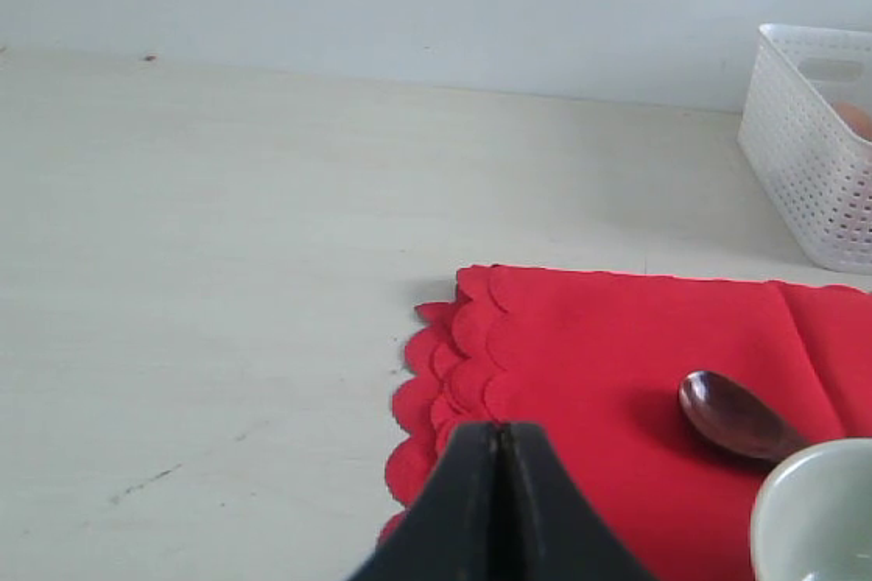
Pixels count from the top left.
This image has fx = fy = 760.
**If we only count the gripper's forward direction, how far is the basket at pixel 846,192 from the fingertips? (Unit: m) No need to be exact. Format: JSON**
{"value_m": 0.34}

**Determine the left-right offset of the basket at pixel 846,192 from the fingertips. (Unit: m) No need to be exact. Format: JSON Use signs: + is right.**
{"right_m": 0.21}

